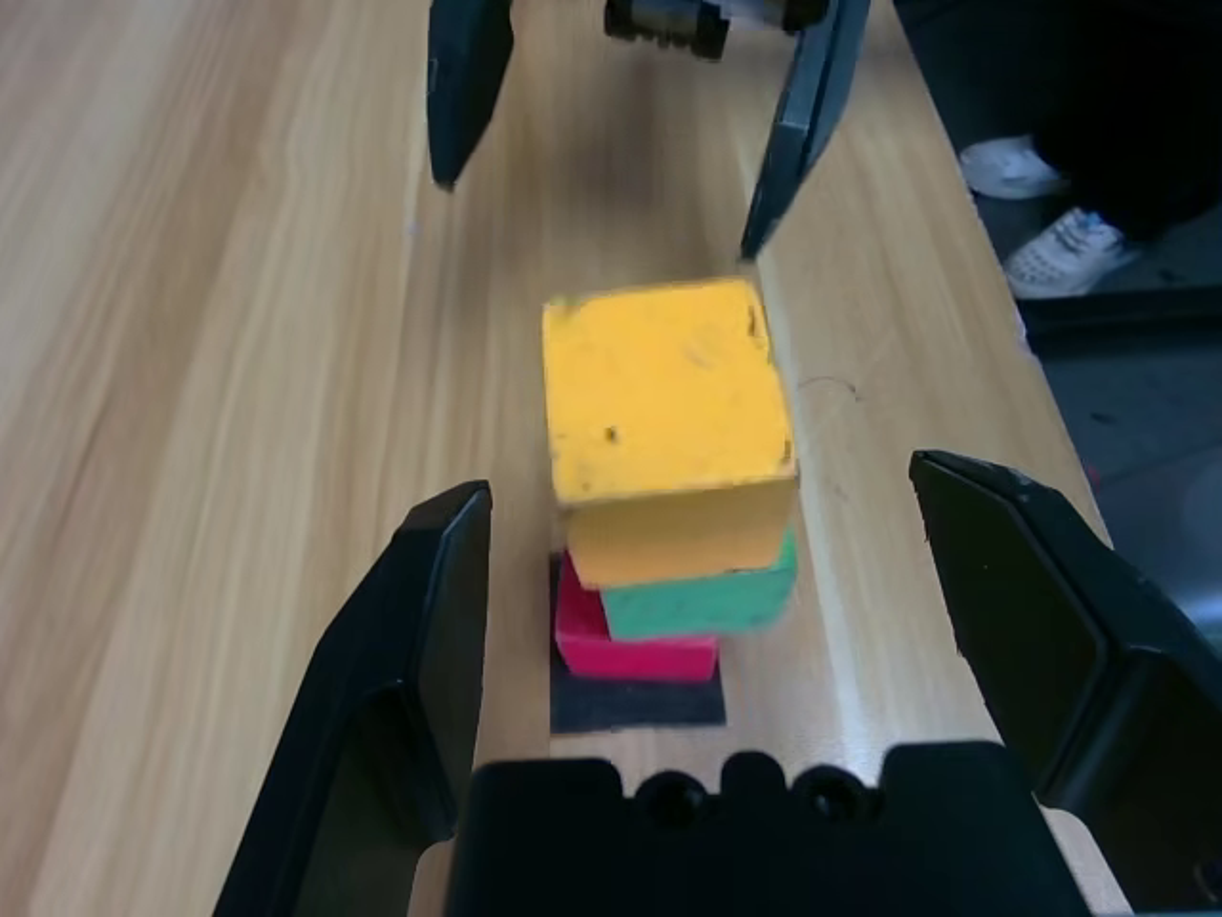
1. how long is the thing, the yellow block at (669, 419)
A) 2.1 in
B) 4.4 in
A
